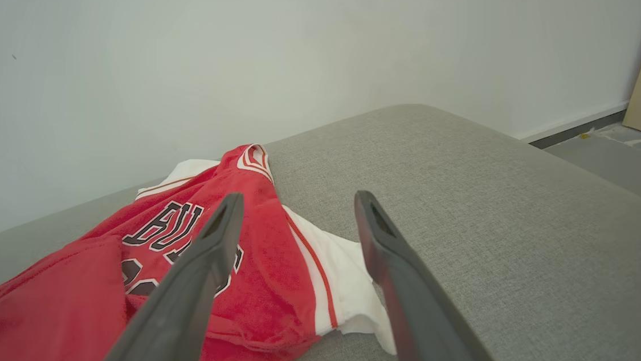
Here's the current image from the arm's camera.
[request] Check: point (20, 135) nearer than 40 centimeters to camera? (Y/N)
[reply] N
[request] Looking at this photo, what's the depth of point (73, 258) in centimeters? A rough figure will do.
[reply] about 24 centimeters
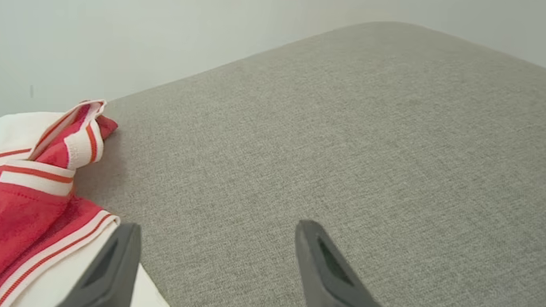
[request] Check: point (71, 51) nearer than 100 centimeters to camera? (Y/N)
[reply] Y
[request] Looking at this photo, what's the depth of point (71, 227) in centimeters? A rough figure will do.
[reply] about 21 centimeters
